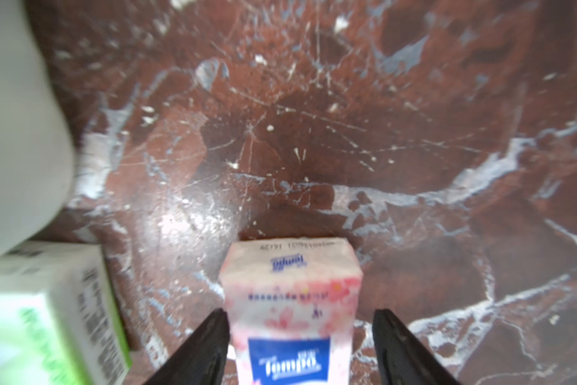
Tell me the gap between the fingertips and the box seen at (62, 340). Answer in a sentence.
Measured at the fingertips, my distance to the box seen at (62, 340) is 9.2 centimetres.
